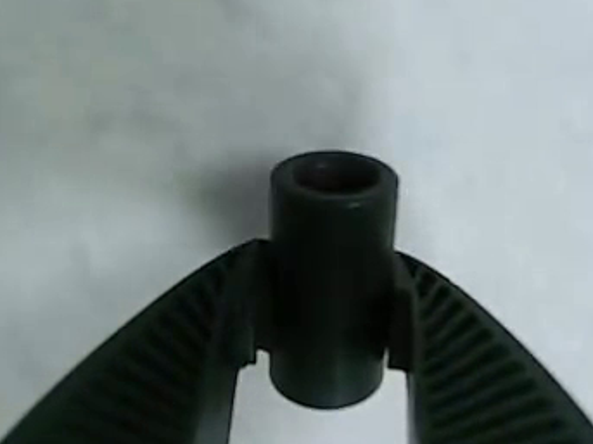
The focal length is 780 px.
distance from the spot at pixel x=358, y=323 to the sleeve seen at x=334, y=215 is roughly 2.0cm
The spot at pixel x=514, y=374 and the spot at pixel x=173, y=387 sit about 4.2cm from each other.
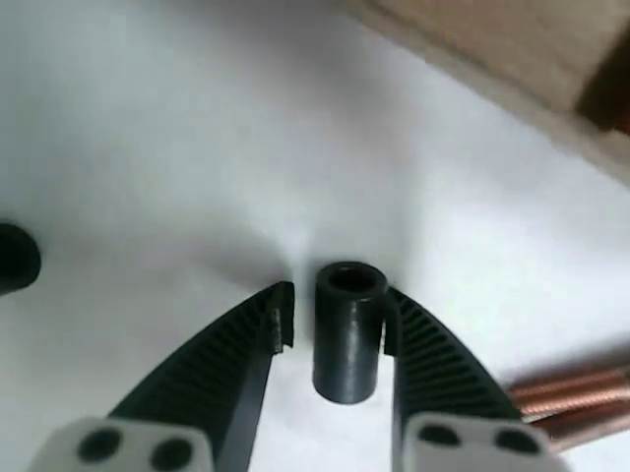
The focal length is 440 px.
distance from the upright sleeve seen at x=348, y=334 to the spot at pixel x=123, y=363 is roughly 6.5cm
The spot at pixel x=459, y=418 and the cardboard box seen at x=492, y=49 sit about 6.7cm from each other.
